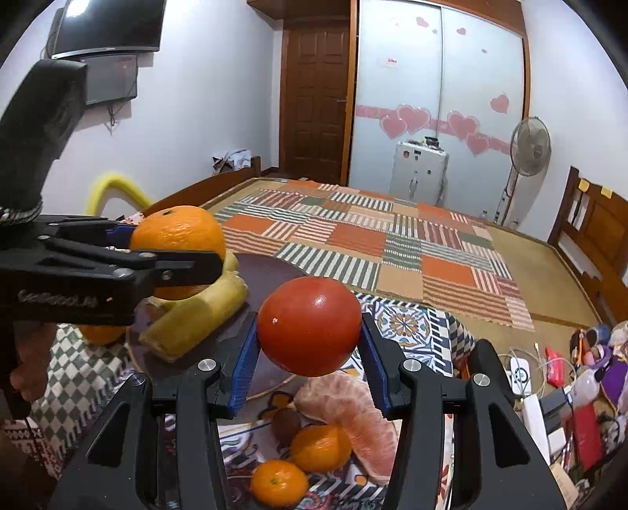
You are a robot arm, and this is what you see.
Edge to edge, the red tomato at pixel column 308, row 323 spans 1.7 in.
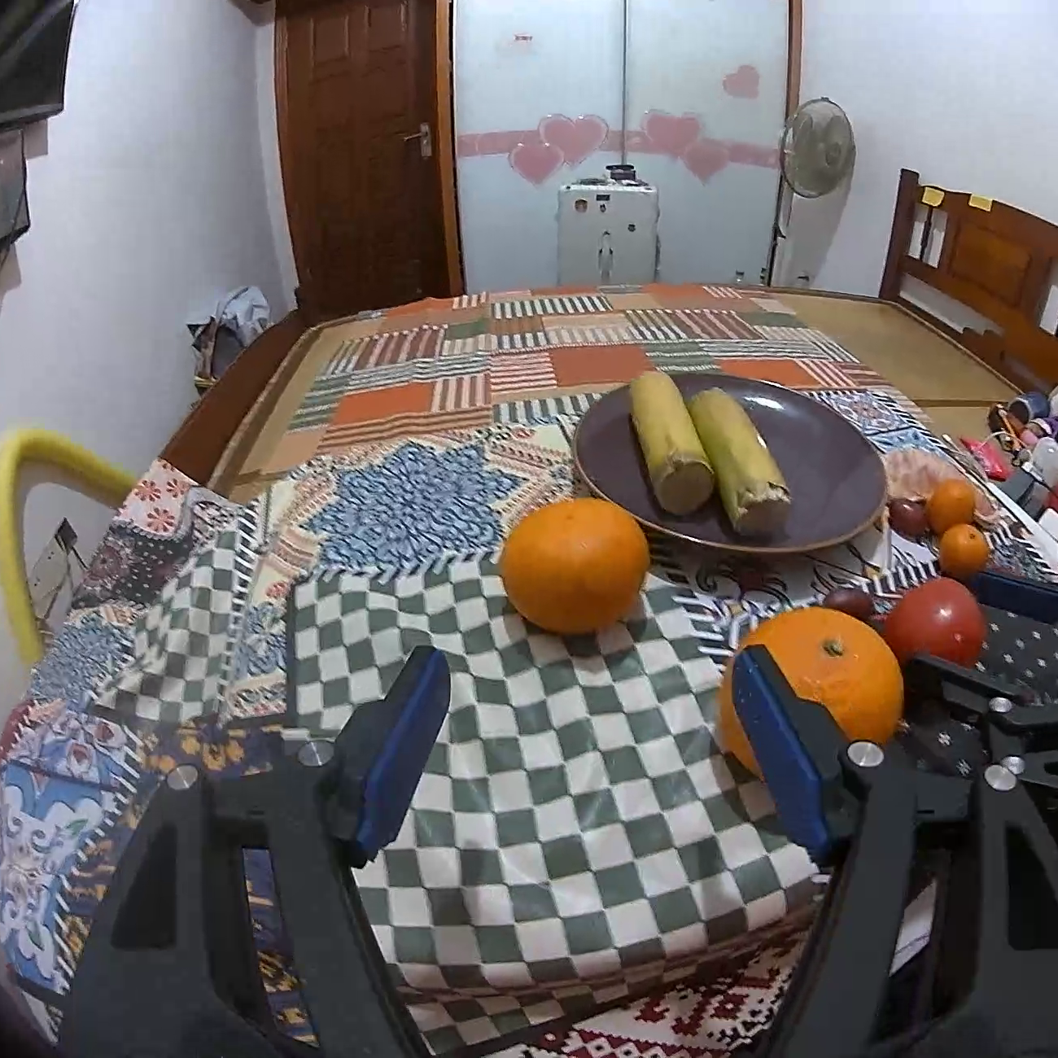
Edge to edge, the big orange at pixel column 575, row 560 spans 2.4 in.
